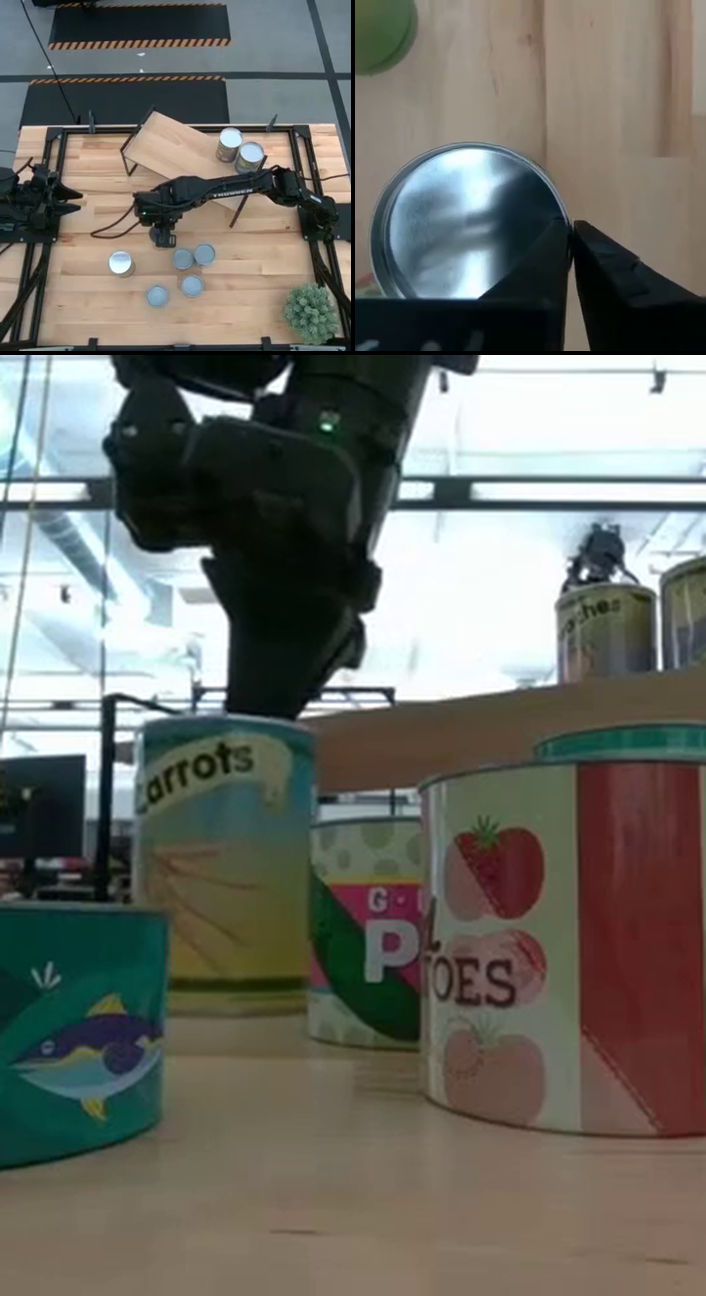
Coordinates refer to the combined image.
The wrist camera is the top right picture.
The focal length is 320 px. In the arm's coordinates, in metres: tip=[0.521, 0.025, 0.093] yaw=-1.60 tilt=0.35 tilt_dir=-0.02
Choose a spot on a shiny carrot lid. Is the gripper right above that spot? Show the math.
Shiny carrot lid: at (462, 224)
Where the gripper would land: (560, 205)
Offset right in the picture ≈ -0.038 m
Offset up in the picture ≈ 0.003 m
Picture right, in the arm's axes = (cos(yaw), sin(yaw)) = (cos(-1.60), sin(-1.60)) = (-0.029, -1.000)
Picture up, in the arm's axes = (-sin(yaw), cos(yaw)) = (1.000, -0.029)
Move = offset right · picture right + offset up · picture up = -0.038 · (-0.029, -1.000) + 0.003 · (1.000, -0.029) = (0.004, 0.038) m
Goal = tip + move = (0.521, 0.025) + (0.004, 0.038) = (0.525, 0.063) m
Length of the move = √(0.004² + 0.038²) = 0.038 m
Lined up (within 0.02 m)? 0.038 ≥ 0.02, so no
